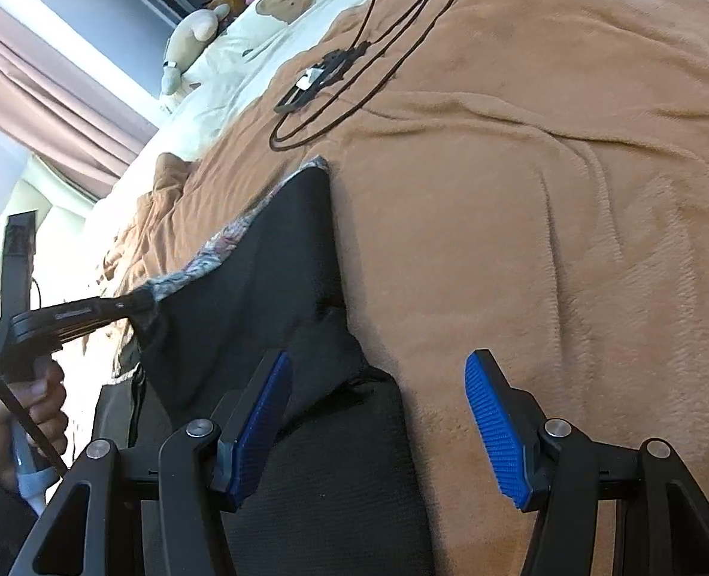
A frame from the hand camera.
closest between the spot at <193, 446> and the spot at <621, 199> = spot at <193, 446>
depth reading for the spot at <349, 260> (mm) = 241
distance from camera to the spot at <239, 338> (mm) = 274
